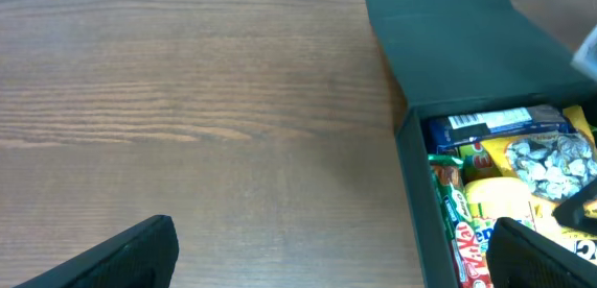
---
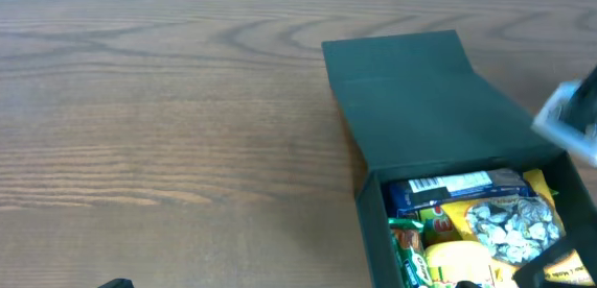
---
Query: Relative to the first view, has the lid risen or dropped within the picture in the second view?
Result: dropped
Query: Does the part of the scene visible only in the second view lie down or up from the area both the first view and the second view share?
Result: up
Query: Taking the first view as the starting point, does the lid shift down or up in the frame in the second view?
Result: down
